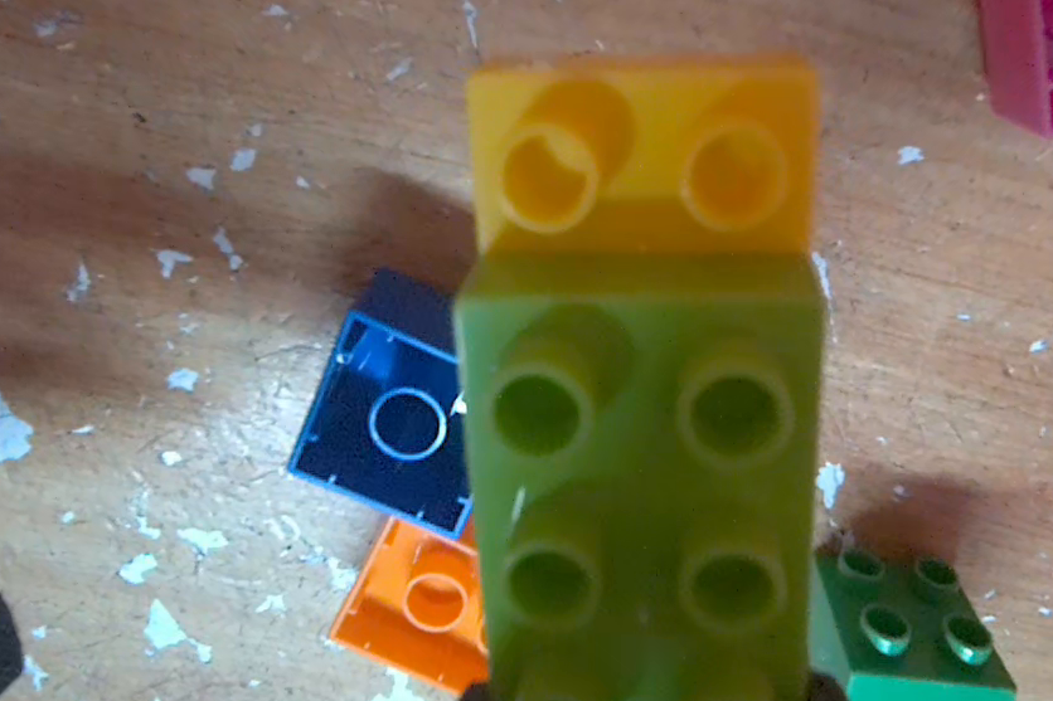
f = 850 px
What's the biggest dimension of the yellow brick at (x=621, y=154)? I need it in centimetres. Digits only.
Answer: 3.0
